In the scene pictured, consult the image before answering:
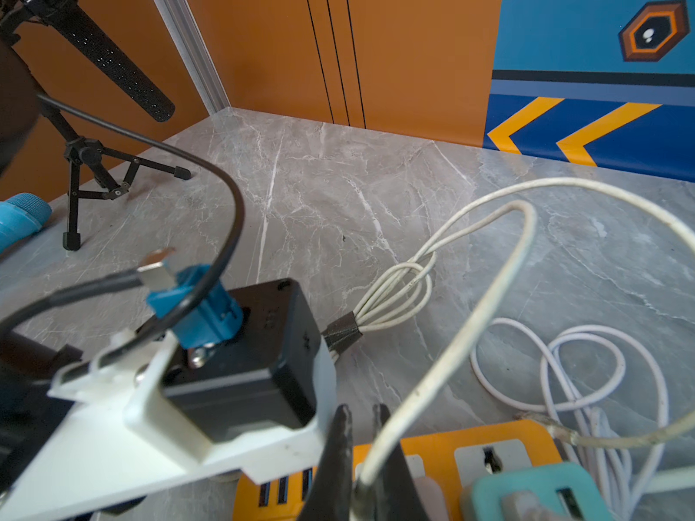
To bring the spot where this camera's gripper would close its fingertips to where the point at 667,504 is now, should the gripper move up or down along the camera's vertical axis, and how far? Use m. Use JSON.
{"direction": "down", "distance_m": 0.063}

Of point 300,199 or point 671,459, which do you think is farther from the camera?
point 300,199

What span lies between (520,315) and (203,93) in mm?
773

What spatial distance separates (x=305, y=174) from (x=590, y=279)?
346 millimetres

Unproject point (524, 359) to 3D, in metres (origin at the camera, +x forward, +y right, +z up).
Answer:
(0.195, 0.121, -0.063)

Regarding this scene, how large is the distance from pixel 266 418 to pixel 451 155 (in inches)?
15.05

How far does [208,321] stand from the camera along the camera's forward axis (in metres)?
0.077

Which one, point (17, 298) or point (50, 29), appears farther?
point (50, 29)

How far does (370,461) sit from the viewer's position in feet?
0.232

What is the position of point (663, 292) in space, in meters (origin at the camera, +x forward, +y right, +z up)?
(0.204, 0.235, -0.022)

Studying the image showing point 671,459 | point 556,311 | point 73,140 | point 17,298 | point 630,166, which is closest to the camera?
point 671,459

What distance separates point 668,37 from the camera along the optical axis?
0.244m

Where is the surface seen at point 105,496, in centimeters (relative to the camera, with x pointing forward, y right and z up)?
(8.5, -6.6, -6.0)

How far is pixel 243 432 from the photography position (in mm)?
84

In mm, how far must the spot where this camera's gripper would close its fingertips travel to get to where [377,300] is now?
155

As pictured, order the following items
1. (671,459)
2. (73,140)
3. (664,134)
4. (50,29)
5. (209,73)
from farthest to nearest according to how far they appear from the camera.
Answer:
(209,73) > (50,29) > (73,140) > (664,134) > (671,459)

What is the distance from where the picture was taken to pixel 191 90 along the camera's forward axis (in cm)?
67.4

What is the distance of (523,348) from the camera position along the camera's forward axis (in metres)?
0.199

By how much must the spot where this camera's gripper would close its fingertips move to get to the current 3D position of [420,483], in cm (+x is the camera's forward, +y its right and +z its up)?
(0.9, 2.1, -2.6)

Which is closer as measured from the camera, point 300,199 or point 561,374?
point 561,374

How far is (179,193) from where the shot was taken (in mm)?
448

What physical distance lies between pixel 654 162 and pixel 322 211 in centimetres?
37.5

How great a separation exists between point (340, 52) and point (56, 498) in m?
0.523

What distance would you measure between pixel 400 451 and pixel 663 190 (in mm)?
370

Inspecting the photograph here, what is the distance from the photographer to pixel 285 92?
0.582 meters

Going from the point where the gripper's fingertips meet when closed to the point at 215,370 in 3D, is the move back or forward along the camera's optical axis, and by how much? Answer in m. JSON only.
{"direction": "back", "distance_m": 0.022}

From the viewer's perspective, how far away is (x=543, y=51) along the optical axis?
30.3 centimetres
